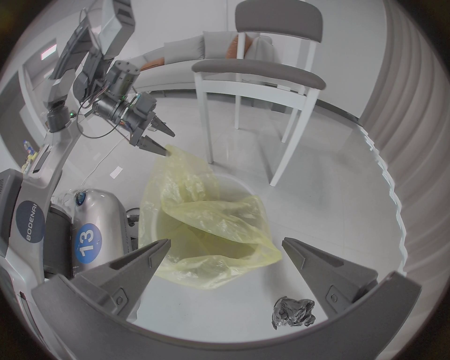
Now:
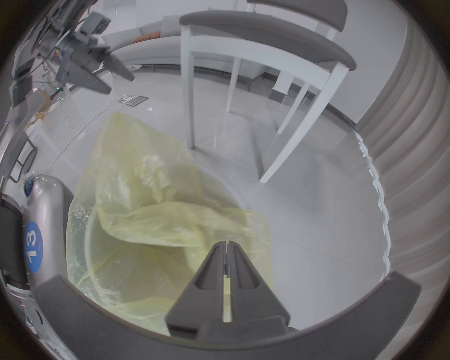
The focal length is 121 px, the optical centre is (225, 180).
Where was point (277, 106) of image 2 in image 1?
[279, 117]
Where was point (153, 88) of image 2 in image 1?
[167, 112]
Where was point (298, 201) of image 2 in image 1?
[306, 199]
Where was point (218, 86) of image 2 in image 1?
[225, 105]
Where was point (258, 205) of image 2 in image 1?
[271, 204]
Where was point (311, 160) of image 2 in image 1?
[314, 162]
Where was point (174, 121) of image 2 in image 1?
[192, 141]
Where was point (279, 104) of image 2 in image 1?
[282, 114]
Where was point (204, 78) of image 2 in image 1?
[212, 99]
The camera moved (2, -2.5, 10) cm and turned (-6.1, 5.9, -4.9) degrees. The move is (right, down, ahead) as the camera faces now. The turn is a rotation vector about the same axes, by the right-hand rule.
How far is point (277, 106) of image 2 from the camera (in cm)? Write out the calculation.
Same point in image 1: (279, 117)
Lens distortion: too large to triangulate
Depth by eye ≈ 85.9 cm
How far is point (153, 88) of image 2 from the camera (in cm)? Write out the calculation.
Same point in image 1: (167, 112)
Lens distortion: too large to triangulate
Depth by eye ≈ 80.7 cm
